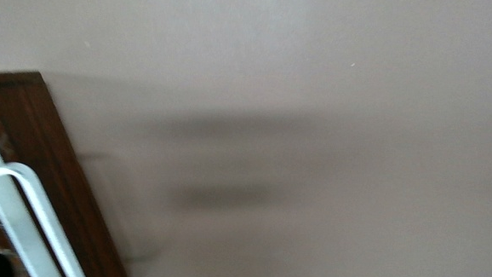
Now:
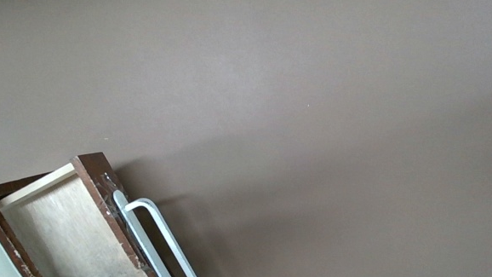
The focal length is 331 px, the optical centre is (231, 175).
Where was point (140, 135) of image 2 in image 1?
[132, 49]
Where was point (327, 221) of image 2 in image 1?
[330, 206]
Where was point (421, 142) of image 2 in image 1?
[469, 144]
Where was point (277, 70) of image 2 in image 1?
[327, 6]
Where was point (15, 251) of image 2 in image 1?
out of view
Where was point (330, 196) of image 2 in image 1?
[343, 180]
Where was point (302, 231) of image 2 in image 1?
[299, 210]
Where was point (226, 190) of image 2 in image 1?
[225, 144]
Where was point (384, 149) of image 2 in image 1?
[423, 141]
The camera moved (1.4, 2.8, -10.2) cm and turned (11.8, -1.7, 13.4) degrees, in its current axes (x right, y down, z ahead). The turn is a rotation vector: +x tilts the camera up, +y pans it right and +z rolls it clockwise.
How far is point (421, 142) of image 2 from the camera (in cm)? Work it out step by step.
Match in image 1: (469, 144)
Lens distortion: small
With the camera's turn undone = (469, 144) rotated by (-11.8, 1.7, -13.4) degrees = (474, 156)
Parallax in x = 474 - 421 = 53 px
Pixels from centre = 474 - 231 = 243 px
Depth = (focal length * move right - pixels from centre * move ahead) / parallax = (331 * 1.4 - 243 * (-10.2)) / 53 = (463.4 - (-2478.6)) / 53 = 2942 / 53 = 55.5 cm
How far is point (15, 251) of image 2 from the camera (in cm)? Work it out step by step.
Match in image 1: out of view, so can't triangulate
Estimated depth: about 35.7 cm
